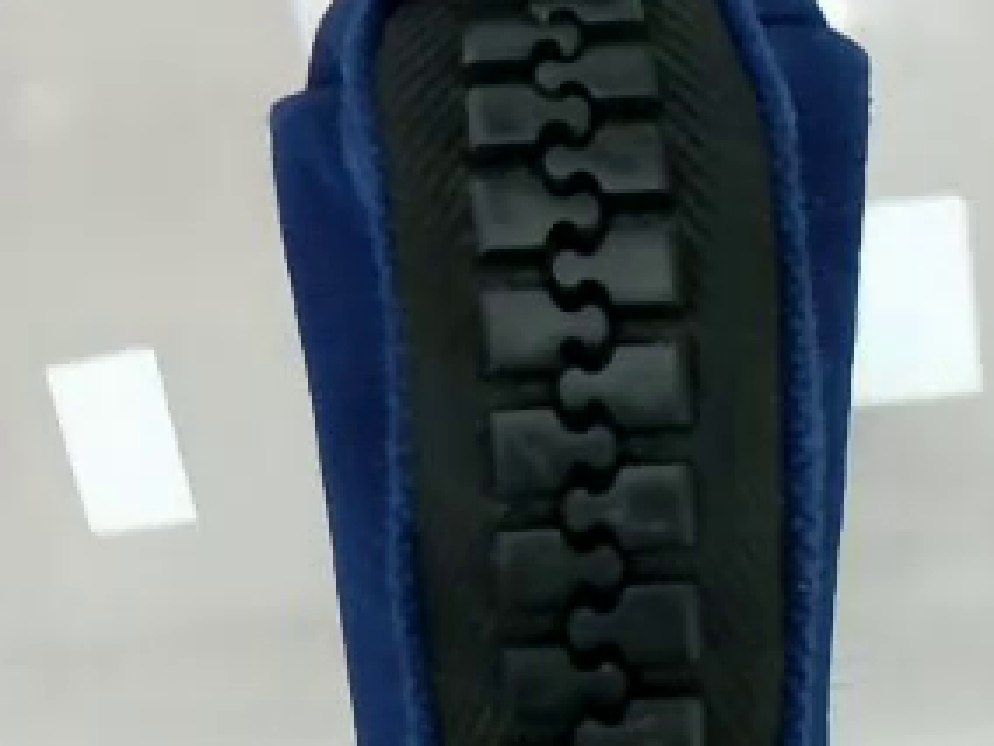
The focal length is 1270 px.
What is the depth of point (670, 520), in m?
0.074
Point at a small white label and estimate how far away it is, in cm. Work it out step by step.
Pixel: (117, 418)
Edge pixels: (99, 357), (144, 530)
Size in pixels = sqrt((144 - 99)^2 + (530 - 357)^2) = 179 px
Actual size: about 5.1 cm
Depth = focal length * actual size / size in pixels = 1270 * 5.1 / 179 = 36.2 cm
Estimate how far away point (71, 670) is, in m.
0.373
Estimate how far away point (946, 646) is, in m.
0.338
